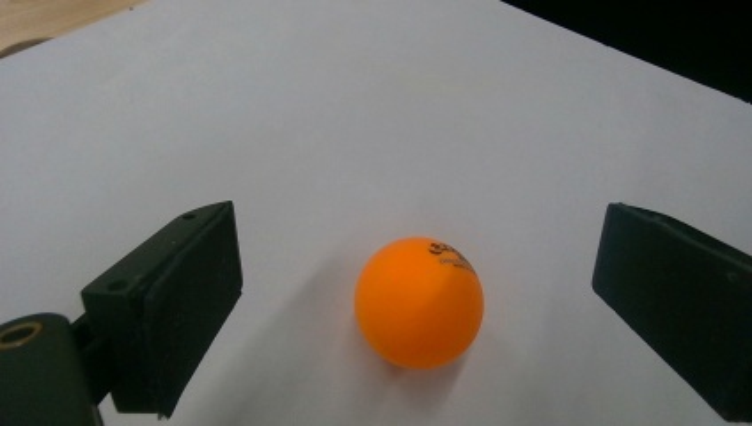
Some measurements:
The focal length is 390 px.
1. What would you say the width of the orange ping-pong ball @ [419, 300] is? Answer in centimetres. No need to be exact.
4 centimetres
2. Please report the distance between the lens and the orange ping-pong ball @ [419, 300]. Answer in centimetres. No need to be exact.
11 centimetres
